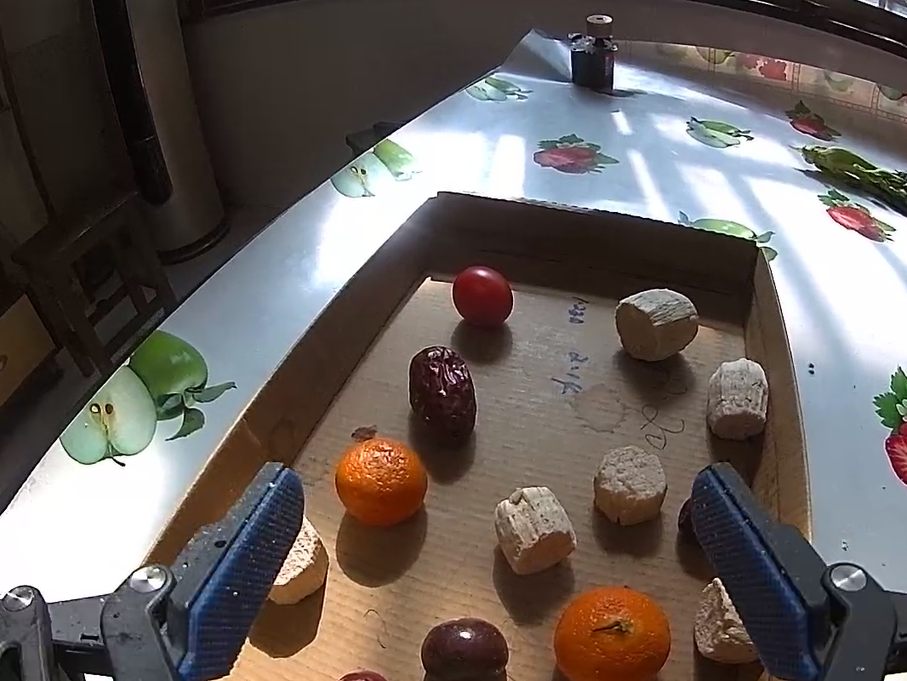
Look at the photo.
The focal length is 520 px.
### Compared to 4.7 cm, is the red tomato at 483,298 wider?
No

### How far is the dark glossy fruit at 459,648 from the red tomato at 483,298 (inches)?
The distance is about 6.5 in.

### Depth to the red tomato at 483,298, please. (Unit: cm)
I'd say 26.0 cm.

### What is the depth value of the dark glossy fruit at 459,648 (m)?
It's 0.134 m away.

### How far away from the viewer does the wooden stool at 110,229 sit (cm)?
Roughly 110.0 cm.

